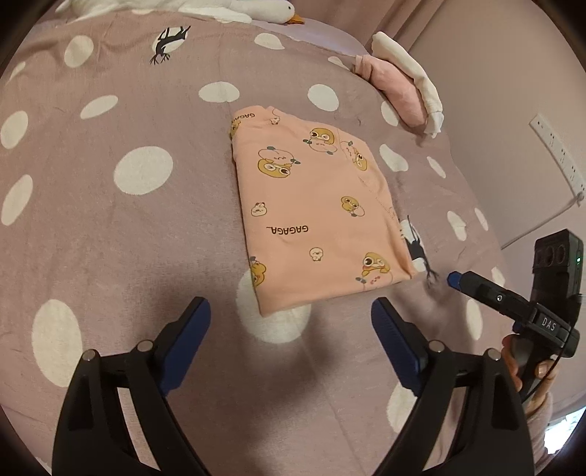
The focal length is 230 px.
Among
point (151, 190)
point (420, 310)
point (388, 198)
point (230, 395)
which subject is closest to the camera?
point (230, 395)

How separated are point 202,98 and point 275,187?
8.35 inches

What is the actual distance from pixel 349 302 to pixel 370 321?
0.028 m

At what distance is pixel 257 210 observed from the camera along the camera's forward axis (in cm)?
18.6

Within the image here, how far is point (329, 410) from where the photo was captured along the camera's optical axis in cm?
13.6

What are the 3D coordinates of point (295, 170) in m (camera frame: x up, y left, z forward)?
(0.070, -0.001, 0.220)

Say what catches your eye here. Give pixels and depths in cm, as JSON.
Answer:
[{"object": "folded peach garment", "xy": [314, 212], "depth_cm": 20.2}]

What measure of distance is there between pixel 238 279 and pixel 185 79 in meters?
0.332

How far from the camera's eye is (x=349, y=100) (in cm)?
38.9

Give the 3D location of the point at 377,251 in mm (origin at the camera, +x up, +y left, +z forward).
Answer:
(-12, -82, 213)

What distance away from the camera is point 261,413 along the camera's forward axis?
4.78 inches

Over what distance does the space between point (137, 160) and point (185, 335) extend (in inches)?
8.00

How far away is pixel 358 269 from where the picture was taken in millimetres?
197

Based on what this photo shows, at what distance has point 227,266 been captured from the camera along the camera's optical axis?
168 millimetres

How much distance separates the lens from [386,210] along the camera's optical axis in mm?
238

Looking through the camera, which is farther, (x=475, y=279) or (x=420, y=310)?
(x=420, y=310)

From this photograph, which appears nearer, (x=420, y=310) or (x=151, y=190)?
(x=151, y=190)

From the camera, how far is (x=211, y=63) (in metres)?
0.276
